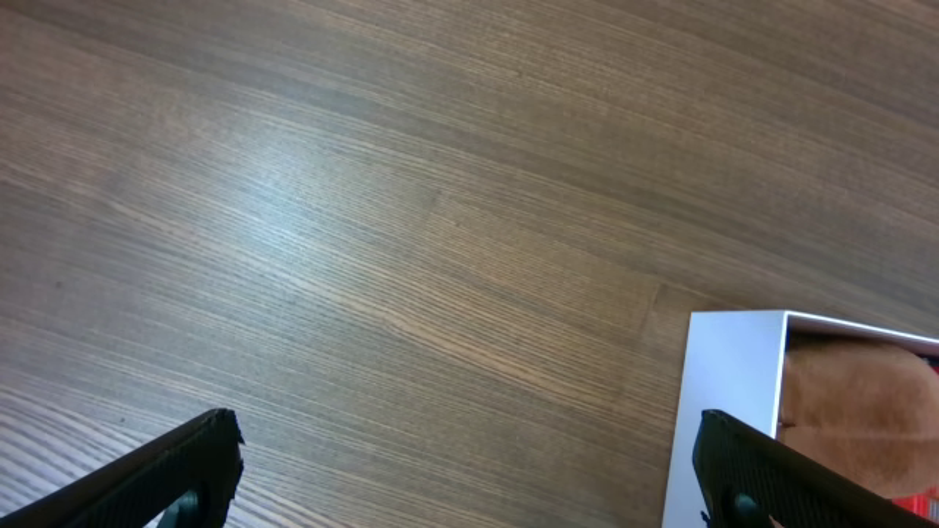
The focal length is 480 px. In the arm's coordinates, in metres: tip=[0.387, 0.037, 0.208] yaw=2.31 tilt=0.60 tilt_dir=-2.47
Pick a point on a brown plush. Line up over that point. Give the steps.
Brown plush: pixel (859, 412)
Spot straight below the gripper: (451, 362)
Offset right in the picture ≈ 0.211 m
Offset up in the picture ≈ -0.021 m
Picture right, in the arm's axes = (cos(yaw), sin(yaw)) = (cos(2.31), sin(2.31)) = (-0.674, 0.739)
Picture up, in the arm's axes = (-sin(yaw), cos(yaw)) = (-0.739, -0.674)
Move = offset right * picture right + offset up * picture up = 0.211 * (-0.674, 0.739) + (-0.021) * (-0.739, -0.674) = (-0.127, 0.170) m
Target = tip + move = (0.387, 0.037) + (-0.127, 0.170) = (0.260, 0.207) m
Distance to move = sqrt((-0.127)^2 + 0.170^2) = 0.212 m
Lined up before the move (within 0.02 m)? 0.212 >= 0.02, so no
